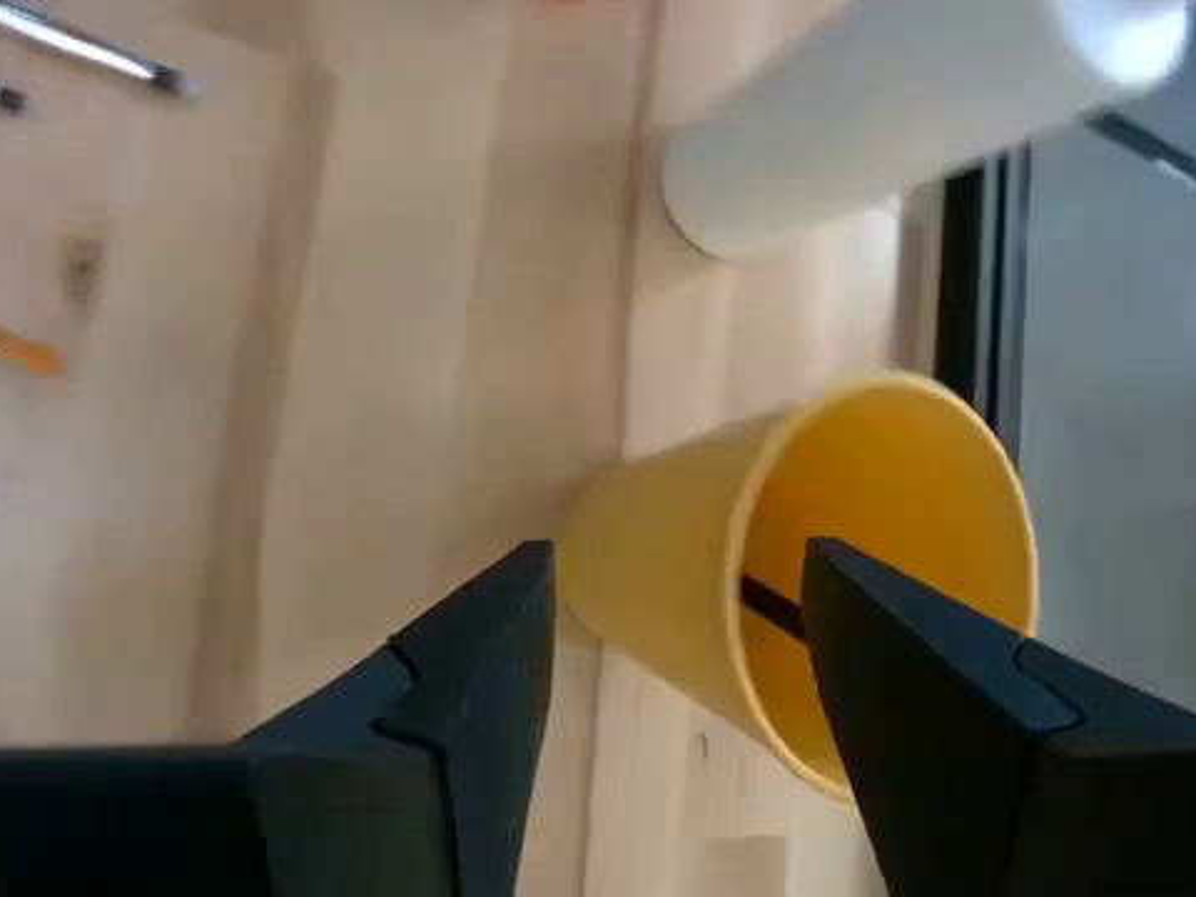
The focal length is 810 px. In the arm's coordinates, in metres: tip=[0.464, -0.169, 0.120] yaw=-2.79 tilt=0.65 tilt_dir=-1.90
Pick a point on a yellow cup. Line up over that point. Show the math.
Yellow cup: pixel (671, 554)
Where the gripper would land: (458, 563)
Gap right in the picture ~ 0.024 m
Gap up in the picture ~ 0.003 m
Picture right, in the arm's axes = (cos(yaw), sin(yaw)) = (cos(-2.79), sin(-2.79)) = (-0.939, -0.344)
Picture up, in the arm's axes = (-sin(yaw), cos(yaw)) = (0.344, -0.939)
Move = gap right * picture right + gap up * picture up = 0.024 * (-0.939, -0.344) + 0.003 * (0.344, -0.939) = (-0.022, -0.011) m
Target = tip + move = (0.464, -0.169) + (-0.022, -0.011) = (0.442, -0.180) m
Length of the move = sqrt((-0.022)**2 + (-0.011)**2) = 0.025 m
Lined up to begin with (within 0.02 m)? 0.025 >= 0.02, so no
